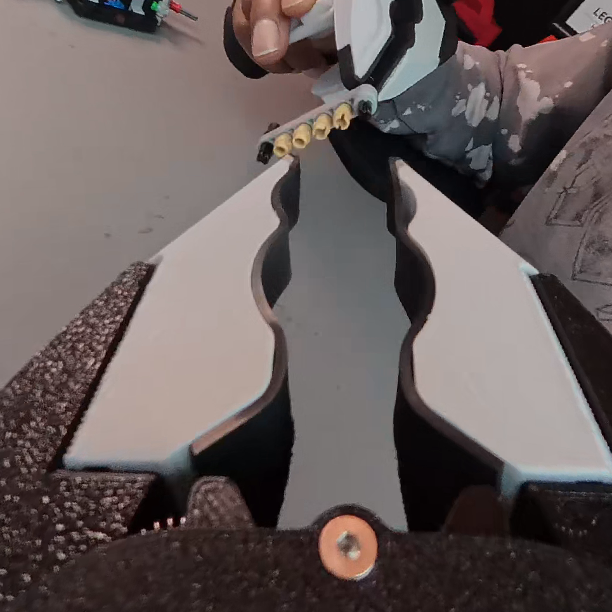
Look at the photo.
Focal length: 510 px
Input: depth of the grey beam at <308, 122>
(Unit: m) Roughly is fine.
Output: 0.16 meters
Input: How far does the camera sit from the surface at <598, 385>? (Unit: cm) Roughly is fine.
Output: 7 centimeters
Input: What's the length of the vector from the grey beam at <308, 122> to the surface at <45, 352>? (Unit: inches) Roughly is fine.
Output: 4 inches
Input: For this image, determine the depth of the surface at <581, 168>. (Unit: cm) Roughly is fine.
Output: 31 centimeters
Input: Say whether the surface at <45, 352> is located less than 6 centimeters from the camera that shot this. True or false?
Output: false
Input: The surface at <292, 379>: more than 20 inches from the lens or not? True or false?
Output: false
